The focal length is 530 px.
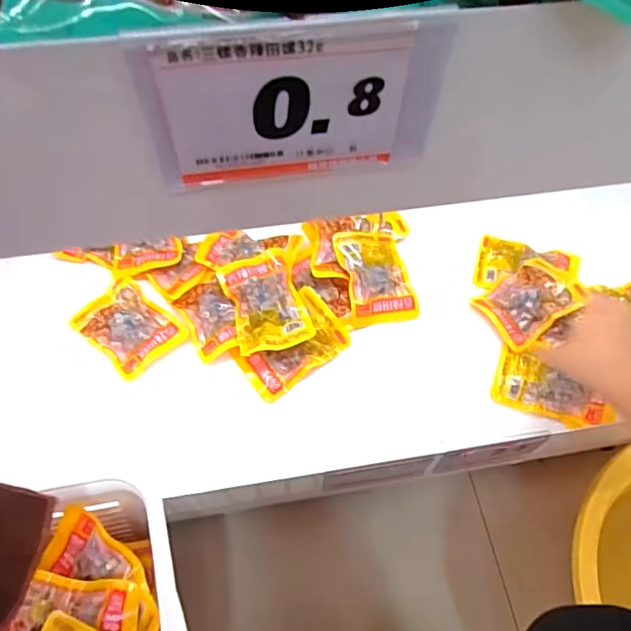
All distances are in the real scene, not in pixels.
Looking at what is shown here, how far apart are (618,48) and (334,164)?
0.11 meters

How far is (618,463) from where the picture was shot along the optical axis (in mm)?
497

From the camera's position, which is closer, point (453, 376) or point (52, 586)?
point (52, 586)

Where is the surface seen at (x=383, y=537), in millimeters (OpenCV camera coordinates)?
(79, 256, 608)

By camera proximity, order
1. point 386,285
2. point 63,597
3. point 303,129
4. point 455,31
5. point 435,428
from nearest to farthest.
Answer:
point 455,31 → point 303,129 → point 63,597 → point 435,428 → point 386,285

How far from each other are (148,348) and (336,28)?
464 millimetres

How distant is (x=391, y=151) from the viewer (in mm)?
206

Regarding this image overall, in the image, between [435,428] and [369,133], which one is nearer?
[369,133]

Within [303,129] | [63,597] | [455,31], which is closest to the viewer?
[455,31]

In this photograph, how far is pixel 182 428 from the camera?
0.54m

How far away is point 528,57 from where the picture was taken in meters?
0.18

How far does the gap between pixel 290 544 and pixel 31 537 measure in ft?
1.13

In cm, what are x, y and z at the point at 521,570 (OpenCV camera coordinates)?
(22.6, 28.0, 58.0)

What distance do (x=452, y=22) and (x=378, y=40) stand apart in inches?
0.90

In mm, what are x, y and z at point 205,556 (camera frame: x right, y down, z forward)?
(-117, 255, 559)

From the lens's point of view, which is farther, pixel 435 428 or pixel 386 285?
pixel 386 285

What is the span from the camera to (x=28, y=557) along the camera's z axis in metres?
0.30

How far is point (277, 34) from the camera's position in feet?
0.51

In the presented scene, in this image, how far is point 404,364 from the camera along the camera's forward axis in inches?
22.99

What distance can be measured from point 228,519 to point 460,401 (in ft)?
0.94

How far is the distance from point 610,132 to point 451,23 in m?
0.11

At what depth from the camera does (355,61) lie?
16.8cm

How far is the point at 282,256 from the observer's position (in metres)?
0.60
